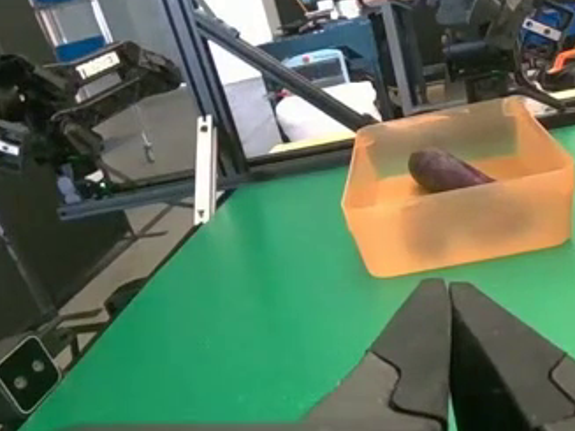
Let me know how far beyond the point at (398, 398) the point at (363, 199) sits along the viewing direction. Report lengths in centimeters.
By about 47 centimetres.
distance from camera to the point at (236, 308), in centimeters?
Looks like 49 centimetres.
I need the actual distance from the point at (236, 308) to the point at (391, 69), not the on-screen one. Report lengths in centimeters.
Around 266 centimetres, point to point.
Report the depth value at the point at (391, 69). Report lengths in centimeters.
Looks like 295 centimetres.
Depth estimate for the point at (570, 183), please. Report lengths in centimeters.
It's roughly 39 centimetres from the lens.
